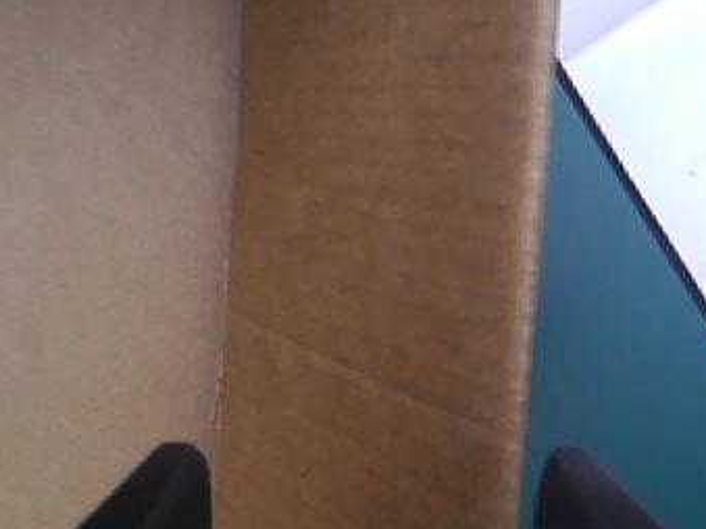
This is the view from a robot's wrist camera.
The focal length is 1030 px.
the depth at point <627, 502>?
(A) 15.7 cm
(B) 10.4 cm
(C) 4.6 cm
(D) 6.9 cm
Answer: (B)
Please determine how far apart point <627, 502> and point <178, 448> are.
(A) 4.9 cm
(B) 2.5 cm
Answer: (A)
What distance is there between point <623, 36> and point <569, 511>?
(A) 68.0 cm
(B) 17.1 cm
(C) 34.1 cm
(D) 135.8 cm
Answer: (B)
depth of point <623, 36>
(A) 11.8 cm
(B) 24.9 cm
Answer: (B)
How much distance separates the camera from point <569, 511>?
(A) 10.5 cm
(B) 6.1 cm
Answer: (A)
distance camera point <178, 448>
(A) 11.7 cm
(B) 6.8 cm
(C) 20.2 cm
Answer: (A)
